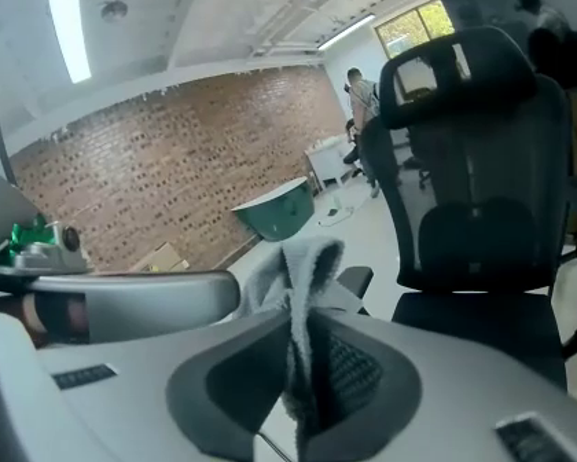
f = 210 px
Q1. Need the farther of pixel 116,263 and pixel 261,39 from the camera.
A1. pixel 261,39

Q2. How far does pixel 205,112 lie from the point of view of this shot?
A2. 2.53 m

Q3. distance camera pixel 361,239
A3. 2.10 m

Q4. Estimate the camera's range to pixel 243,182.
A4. 2.93 m

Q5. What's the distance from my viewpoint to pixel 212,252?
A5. 2.66 m

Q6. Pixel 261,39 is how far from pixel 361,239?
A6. 3.56 m

